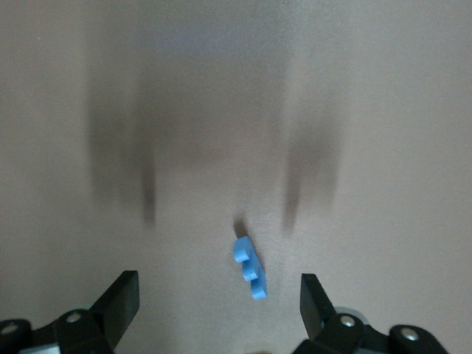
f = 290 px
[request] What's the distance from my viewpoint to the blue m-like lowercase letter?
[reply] 17.5 cm
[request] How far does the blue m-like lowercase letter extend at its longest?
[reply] 4.0 cm
